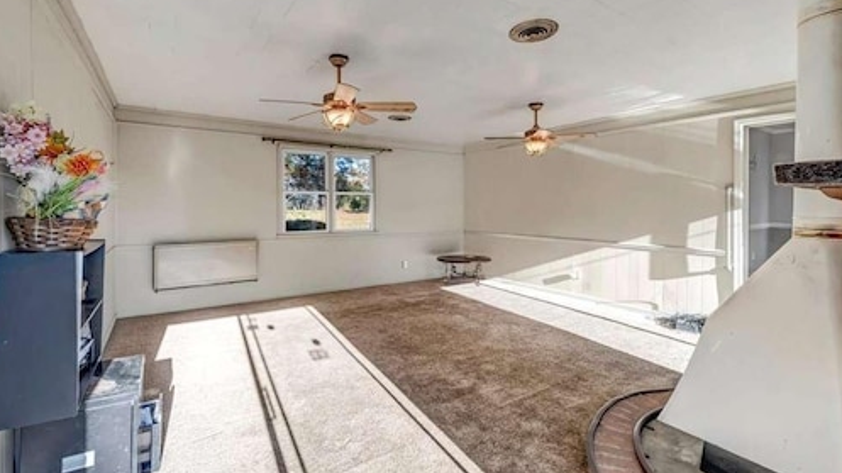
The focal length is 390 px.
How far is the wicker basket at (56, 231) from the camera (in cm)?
149.1
